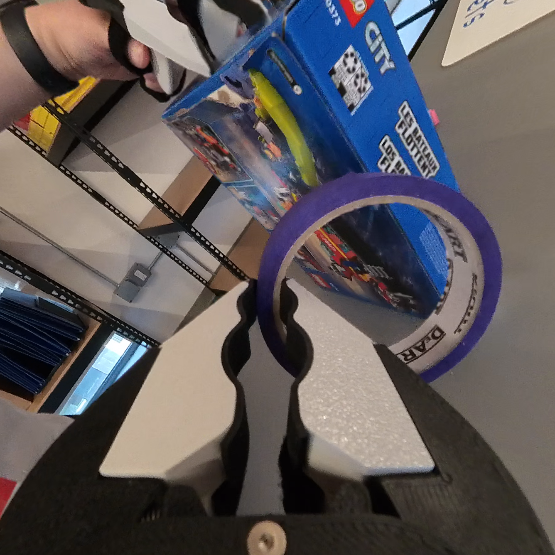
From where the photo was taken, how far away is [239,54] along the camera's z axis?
0.605 ft

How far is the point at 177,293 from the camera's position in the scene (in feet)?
7.096

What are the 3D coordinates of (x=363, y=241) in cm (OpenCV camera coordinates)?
(6.5, -2.5, 26.0)

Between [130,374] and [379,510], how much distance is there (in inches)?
2.55

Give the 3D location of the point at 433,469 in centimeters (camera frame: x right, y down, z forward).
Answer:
(3.0, 3.7, 6.1)

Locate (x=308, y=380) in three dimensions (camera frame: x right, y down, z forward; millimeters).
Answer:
(8, 26, 82)

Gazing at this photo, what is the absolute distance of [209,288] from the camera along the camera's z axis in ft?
7.282

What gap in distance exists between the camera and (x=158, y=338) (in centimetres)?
208.4

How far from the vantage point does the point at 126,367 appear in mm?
2006

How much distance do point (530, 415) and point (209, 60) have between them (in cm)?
31.3

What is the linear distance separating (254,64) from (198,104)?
7.1cm

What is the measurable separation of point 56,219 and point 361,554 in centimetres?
209.2

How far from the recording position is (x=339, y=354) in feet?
0.296

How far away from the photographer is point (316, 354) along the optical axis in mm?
91

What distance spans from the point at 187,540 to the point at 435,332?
0.134 metres

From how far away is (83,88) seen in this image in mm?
1320

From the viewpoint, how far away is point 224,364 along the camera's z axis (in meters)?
0.086
